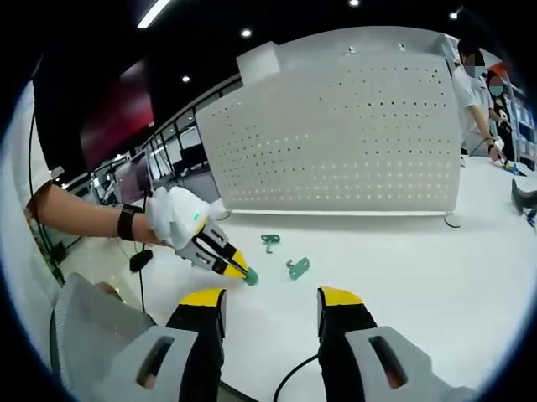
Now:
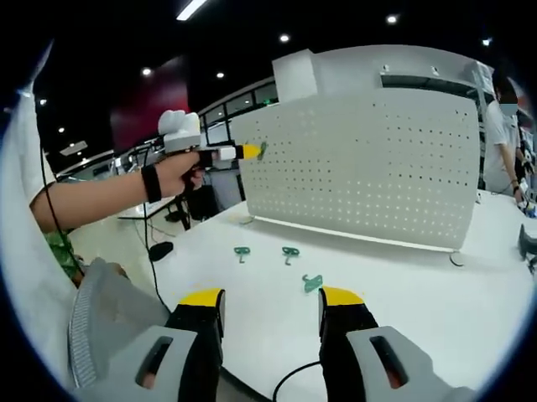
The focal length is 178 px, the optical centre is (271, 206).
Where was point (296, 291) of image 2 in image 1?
[282, 279]
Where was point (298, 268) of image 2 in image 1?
[281, 255]
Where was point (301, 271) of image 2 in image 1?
[285, 258]
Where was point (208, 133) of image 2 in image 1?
[181, 139]
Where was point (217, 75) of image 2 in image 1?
[183, 79]
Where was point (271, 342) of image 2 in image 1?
[262, 339]
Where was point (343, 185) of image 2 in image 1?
[317, 161]
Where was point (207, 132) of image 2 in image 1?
[180, 138]
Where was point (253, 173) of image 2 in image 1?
[223, 165]
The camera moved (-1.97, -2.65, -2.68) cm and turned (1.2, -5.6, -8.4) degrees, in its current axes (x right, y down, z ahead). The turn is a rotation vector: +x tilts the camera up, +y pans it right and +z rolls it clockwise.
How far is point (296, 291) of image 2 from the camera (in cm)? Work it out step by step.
In image 1: (282, 279)
Lens distortion: too large to triangulate
Depth by eye: about 30.9 cm
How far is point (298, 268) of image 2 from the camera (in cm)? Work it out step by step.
In image 1: (281, 255)
Lens distortion: small
Without the rotation = (281, 255) rotated by (-1.2, 5.6, 8.4) degrees = (291, 262)
Shift in x = 291 - 298 = -7 px, too small to triangulate
Depth by eye: about 37.2 cm
